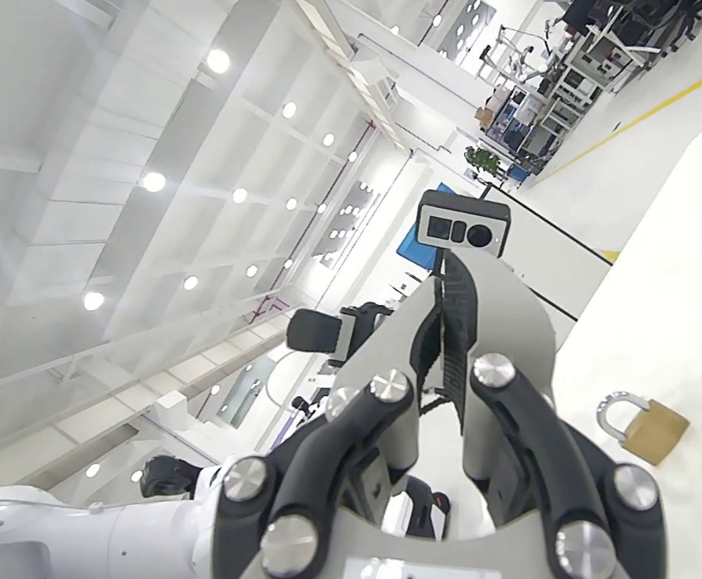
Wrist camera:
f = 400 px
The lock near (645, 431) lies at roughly 0.3 m from the camera.
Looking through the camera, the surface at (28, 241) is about 3.4 m away.
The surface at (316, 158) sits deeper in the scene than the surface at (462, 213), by 5.6 m.
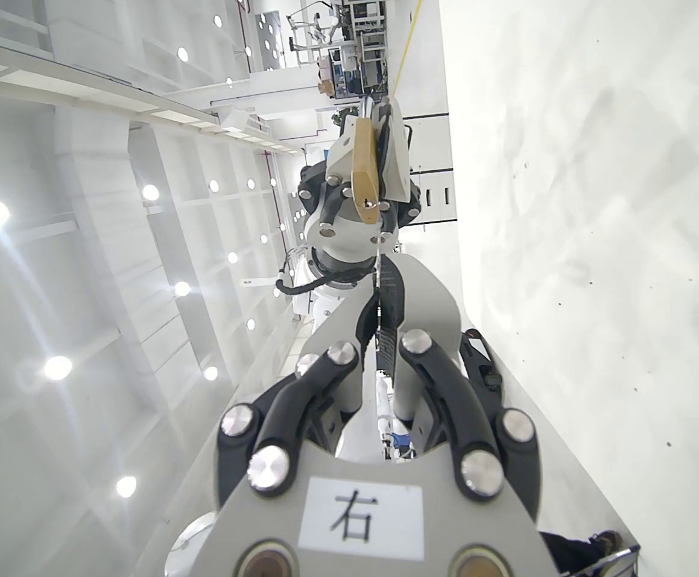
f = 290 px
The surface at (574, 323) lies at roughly 0.2 m from the camera.
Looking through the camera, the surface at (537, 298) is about 0.3 m away.
